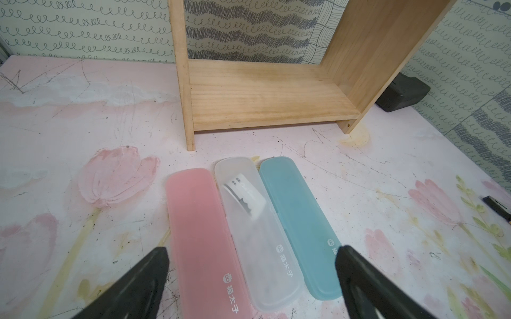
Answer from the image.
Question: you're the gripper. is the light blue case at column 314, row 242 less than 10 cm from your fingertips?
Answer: no

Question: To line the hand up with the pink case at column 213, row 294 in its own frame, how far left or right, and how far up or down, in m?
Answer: It's 0.045 m left and 0.145 m down in the gripper's frame.

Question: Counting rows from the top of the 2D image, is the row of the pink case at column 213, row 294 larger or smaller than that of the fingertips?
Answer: The row number is larger for the pink case at column 213, row 294.

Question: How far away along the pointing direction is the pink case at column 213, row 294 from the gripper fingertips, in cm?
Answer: It's 5.7 cm.

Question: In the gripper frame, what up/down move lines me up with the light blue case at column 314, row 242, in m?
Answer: Move the gripper 0.141 m down.

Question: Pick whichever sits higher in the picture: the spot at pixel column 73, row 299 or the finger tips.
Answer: The finger tips are higher in the picture.

